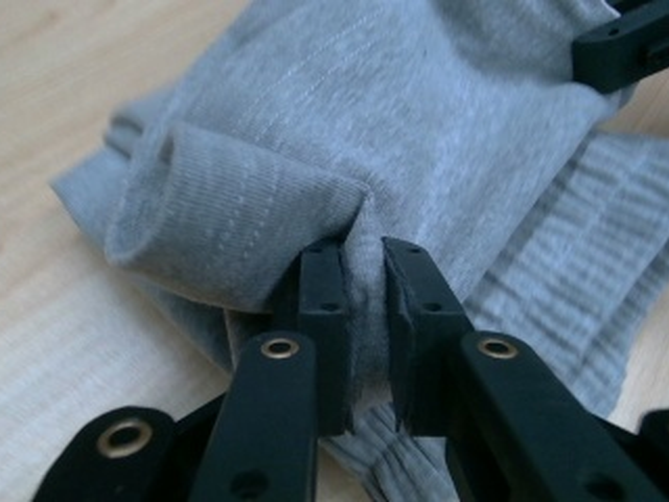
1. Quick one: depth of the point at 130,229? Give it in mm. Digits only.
93
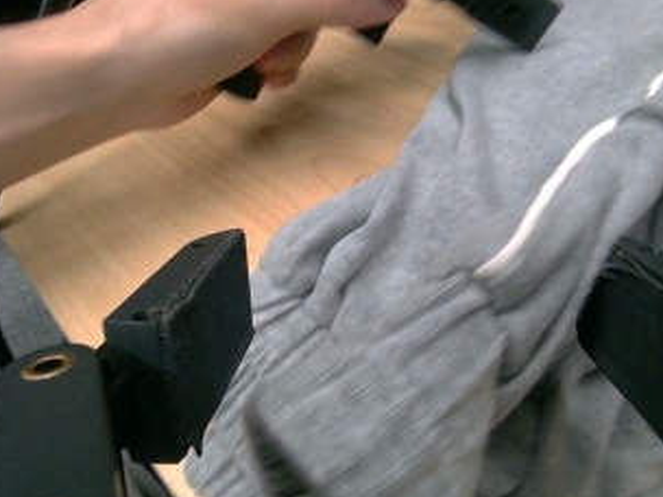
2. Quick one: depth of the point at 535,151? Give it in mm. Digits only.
167
